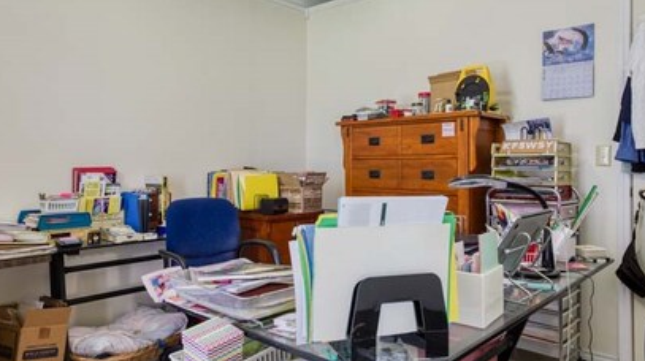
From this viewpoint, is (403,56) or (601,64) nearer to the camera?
(601,64)

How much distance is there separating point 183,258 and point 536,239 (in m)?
1.84

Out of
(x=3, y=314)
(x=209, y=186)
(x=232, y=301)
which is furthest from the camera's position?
(x=209, y=186)

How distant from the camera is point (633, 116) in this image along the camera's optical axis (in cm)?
272

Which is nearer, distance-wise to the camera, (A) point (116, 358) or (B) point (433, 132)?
(A) point (116, 358)

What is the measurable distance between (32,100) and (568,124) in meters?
3.39

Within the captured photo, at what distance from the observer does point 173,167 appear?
3.51 m

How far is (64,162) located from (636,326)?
367cm

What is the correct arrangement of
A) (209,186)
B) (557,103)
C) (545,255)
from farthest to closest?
(209,186) → (557,103) → (545,255)

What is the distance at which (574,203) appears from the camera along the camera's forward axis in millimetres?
2812

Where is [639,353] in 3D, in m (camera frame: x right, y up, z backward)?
(1.88, -1.02, -2.86)

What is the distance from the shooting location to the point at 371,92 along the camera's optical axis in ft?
13.3

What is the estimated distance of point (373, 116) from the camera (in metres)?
3.57

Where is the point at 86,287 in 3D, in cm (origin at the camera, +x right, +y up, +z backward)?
(-156, -70, -308)

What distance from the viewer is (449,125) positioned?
3099 mm

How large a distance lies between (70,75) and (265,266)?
2.11 m

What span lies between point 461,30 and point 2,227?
3.24 meters

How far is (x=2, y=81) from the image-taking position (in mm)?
2656

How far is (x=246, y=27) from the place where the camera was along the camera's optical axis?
13.1 feet

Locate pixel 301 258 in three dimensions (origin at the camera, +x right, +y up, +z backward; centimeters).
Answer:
(-5, -18, -109)

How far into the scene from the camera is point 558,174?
2.84 meters

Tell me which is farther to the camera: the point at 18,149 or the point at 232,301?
the point at 18,149

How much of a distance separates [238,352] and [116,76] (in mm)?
2427
